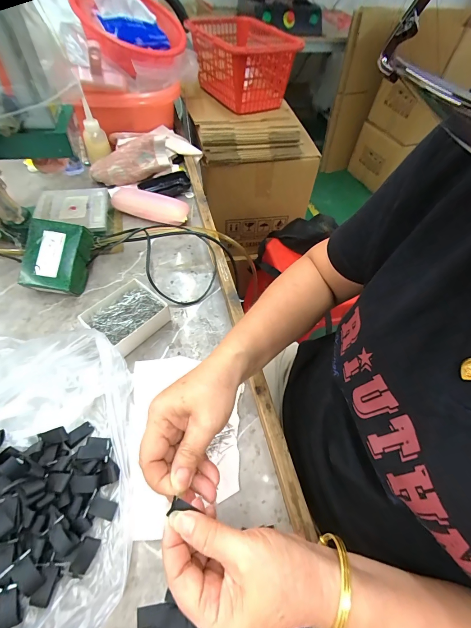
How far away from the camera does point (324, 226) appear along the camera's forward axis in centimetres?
72.2

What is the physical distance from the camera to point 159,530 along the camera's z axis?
0.304 metres

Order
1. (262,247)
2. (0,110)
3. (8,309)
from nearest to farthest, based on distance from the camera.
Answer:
(0,110) → (8,309) → (262,247)

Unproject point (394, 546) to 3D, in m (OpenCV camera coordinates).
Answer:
(0.146, 0.214, 0.269)

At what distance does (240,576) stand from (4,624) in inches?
9.54

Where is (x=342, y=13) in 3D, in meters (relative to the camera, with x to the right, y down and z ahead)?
(0.602, -1.693, 1.644)

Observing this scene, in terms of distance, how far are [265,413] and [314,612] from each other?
0.629 ft

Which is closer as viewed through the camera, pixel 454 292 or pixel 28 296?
pixel 454 292

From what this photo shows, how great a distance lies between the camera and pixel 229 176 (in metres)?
0.736

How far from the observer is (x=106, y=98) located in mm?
579

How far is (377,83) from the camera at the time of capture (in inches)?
61.08

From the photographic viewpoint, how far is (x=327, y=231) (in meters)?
0.716

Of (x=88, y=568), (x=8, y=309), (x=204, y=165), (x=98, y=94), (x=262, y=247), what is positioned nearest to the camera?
(x=88, y=568)

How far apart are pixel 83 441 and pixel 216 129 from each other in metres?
0.683

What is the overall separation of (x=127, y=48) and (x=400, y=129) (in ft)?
5.105

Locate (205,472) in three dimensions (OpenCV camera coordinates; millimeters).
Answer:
(-25, 133, 245)

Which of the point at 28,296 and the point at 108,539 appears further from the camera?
the point at 28,296

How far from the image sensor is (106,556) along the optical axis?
286mm

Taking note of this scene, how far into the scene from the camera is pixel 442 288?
8.28 inches

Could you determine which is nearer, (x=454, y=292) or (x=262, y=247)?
(x=454, y=292)

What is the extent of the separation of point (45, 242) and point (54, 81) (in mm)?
216

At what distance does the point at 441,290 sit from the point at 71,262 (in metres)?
0.460

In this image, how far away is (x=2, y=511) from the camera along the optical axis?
0.269 meters
